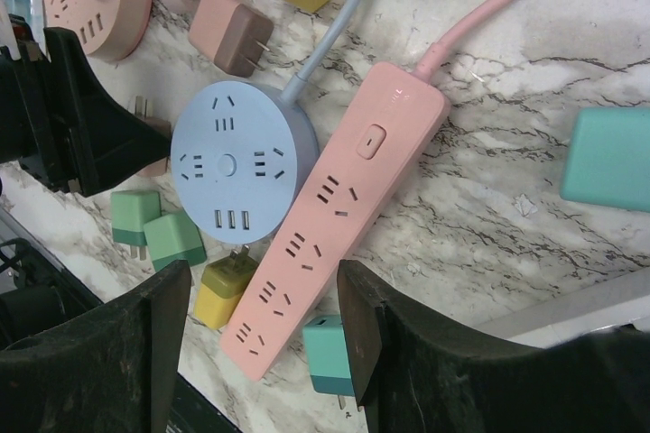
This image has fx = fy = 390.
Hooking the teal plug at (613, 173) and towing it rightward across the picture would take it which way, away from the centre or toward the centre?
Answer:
Away from the centre.
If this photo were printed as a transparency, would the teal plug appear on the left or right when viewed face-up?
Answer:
Right.
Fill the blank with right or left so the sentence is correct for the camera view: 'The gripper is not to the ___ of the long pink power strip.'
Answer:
Right.
